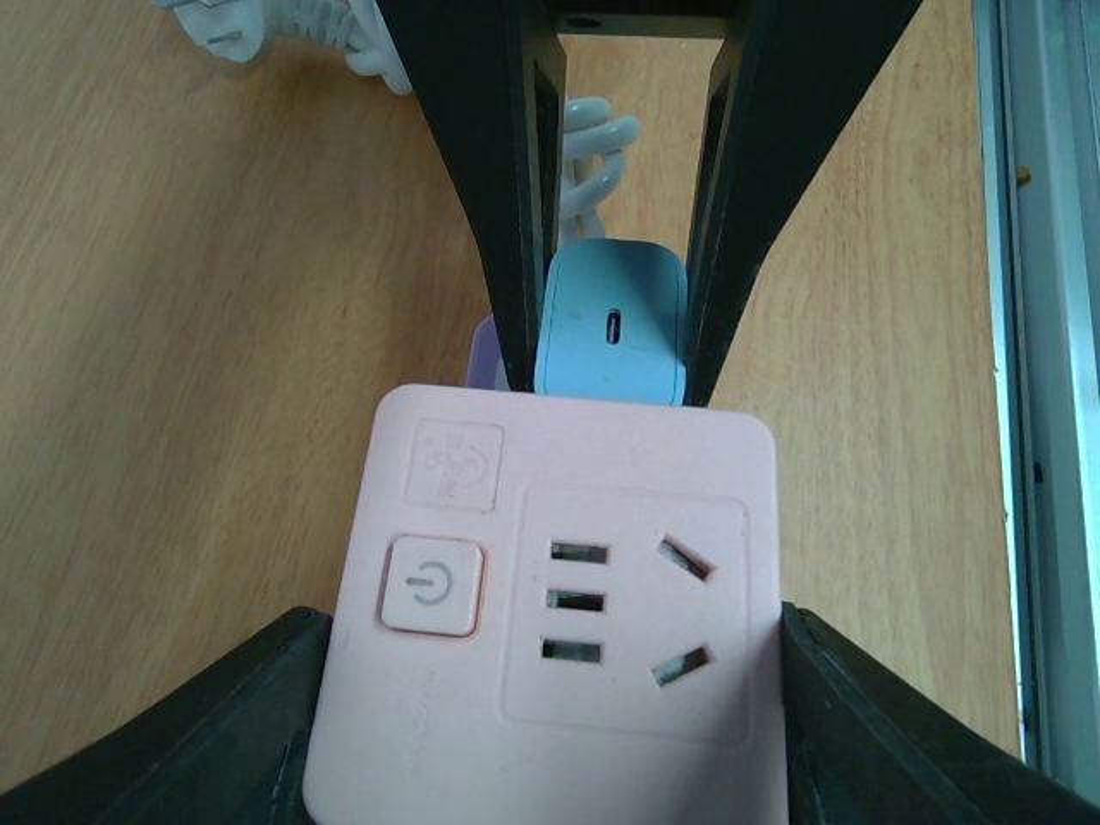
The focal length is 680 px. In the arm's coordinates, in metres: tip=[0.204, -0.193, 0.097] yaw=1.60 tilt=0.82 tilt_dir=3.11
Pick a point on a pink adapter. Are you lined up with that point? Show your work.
Pink adapter: at (556, 643)
Going straight down, the gripper lands at: (549, 645)
Error right in the picture ≈ 0.000 m
Error up in the picture ≈ 0.000 m
Picture right, in the arm's axes = (cos(yaw), sin(yaw)) = (cos(1.60), sin(1.60)) = (-0.029, 1.000)
Picture up, in the arm's axes = (-sin(yaw), cos(yaw)) = (-1.000, -0.029)
Move = error right · picture right + error up · picture up = 0.000 · (-0.029, 1.000) + 0.000 · (-1.000, -0.029) = (0.000, 0.000) m
New position = tip + move = (0.204, -0.193) + (0.000, 0.000) = (0.204, -0.193) m
Length of the move = √(0.000² + 0.000²) = 0.000 m
Lined up (within 0.02 m)? 0.000 < 0.02, so yes
